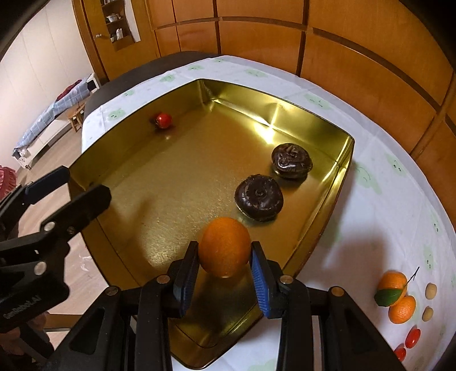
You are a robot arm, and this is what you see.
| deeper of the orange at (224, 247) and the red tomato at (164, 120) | The red tomato. |
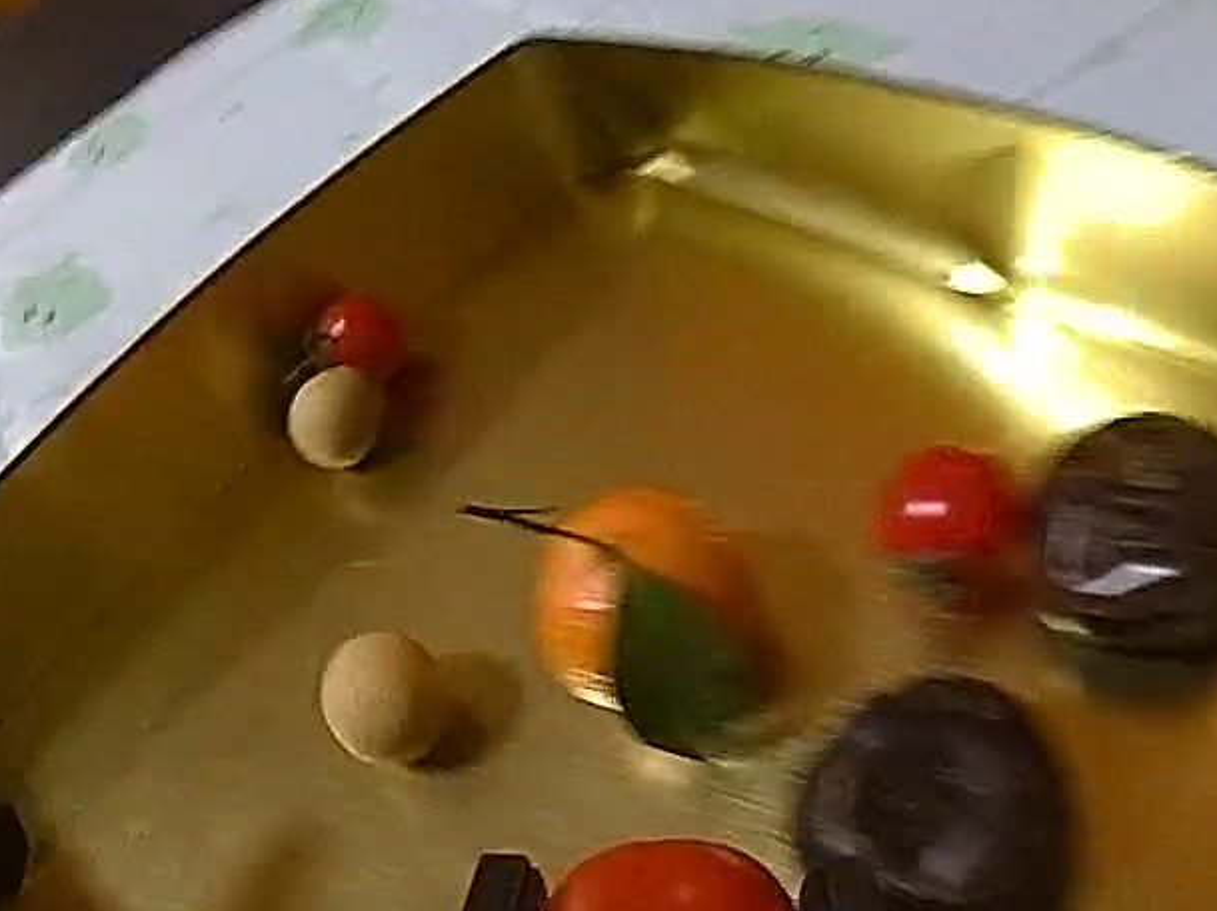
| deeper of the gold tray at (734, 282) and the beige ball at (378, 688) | The gold tray. |
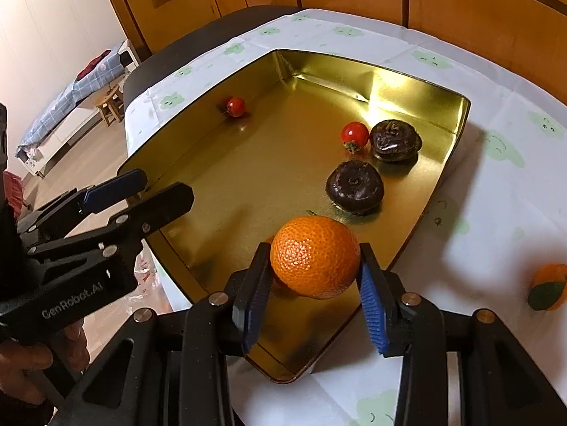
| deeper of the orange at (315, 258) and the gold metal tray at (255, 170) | The gold metal tray. |
